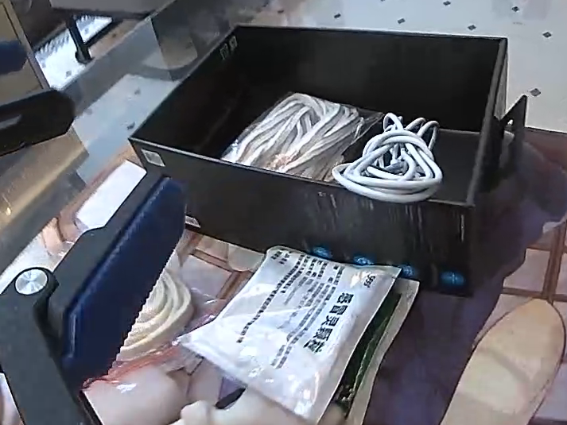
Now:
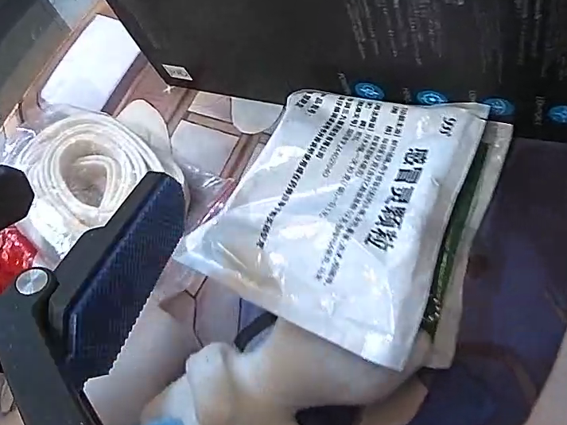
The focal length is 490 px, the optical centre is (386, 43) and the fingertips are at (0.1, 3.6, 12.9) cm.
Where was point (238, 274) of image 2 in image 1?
[222, 358]
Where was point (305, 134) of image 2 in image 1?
[275, 277]
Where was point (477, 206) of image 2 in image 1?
[389, 333]
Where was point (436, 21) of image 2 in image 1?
[359, 216]
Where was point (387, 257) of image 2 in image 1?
[317, 356]
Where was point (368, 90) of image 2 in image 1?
[321, 251]
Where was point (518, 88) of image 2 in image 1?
[418, 260]
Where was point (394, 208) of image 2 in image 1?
[326, 328]
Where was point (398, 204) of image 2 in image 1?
[329, 326]
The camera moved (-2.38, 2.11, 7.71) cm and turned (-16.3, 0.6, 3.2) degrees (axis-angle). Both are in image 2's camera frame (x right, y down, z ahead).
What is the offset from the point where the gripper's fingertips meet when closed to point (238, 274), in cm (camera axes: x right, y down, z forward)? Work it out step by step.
Same point in image 1: (222, 358)
Lens distortion: too large to triangulate
Depth ≈ 11.3 cm
Right of the camera ≈ -3.8 cm
Down from the camera ≈ 6.0 cm
Offset = (right, down, depth) - fingertips = (-3.8, 6.0, 11.3) - (0.1, 3.6, 12.9) = (-3.9, 2.4, -1.6) cm
Would the fingertips close on that exact spot? no
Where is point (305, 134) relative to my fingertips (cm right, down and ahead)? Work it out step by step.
Same point in image 1: (275, 277)
Lens distortion: too large to triangulate
Depth ≈ 14.1 cm
Right of the camera = (x - centre x) × depth / focal length = (305 - 386) × 14.1 / 490 = -2.3 cm
Down from the camera = (y - centre y) × depth / focal length = (134 - 43) × 14.1 / 490 = 2.6 cm
Offset = (right, down, depth) - fingertips = (-2.3, 2.6, 14.1) - (0.1, 3.6, 12.9) = (-2.4, -1.0, 1.2) cm
Would the fingertips close on that exact spot? maybe
